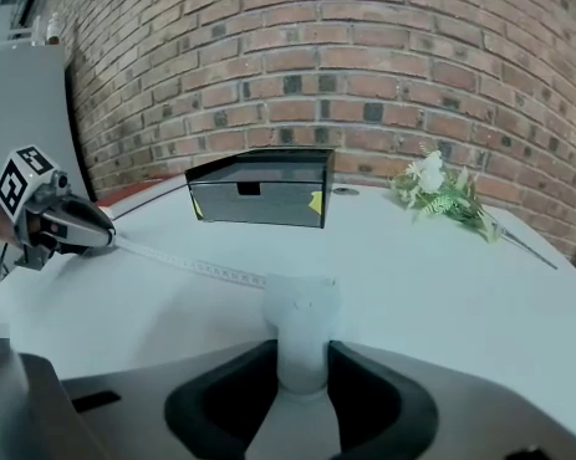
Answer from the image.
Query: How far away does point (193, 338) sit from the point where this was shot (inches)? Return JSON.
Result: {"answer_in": 4.7}
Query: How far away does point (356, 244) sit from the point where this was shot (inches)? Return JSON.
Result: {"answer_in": 8.3}
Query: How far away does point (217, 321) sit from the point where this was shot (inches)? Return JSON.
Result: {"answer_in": 5.2}
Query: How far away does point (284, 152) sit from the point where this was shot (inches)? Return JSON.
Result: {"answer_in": 15.6}
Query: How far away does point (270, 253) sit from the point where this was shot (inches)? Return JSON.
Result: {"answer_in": 8.1}
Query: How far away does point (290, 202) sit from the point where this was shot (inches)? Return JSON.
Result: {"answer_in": 9.4}
